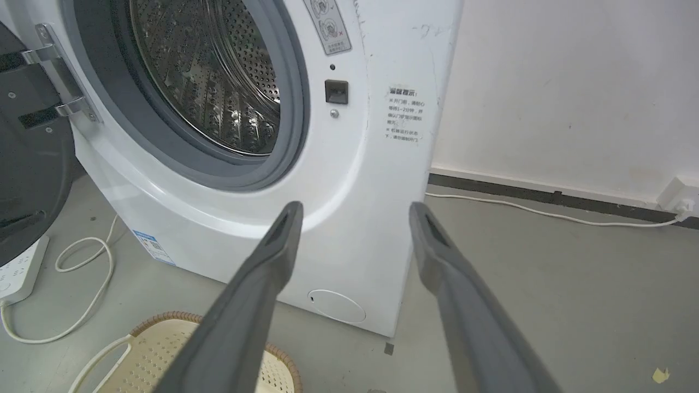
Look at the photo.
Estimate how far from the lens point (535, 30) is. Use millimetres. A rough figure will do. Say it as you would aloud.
Four hundred eighty-three millimetres
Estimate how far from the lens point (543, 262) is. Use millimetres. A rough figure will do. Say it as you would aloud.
Six hundred twenty-four millimetres
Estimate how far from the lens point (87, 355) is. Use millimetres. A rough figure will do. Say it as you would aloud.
Five hundred thirty-three millimetres
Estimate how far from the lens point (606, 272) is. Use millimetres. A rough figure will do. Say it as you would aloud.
Six hundred fourteen millimetres
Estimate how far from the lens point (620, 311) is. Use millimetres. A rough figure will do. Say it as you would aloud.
Five hundred sixty-two millimetres
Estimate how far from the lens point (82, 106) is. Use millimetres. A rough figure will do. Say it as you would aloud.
Three hundred sixty-six millimetres
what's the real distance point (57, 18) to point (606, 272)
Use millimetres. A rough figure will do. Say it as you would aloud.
One thousand fifty-four millimetres
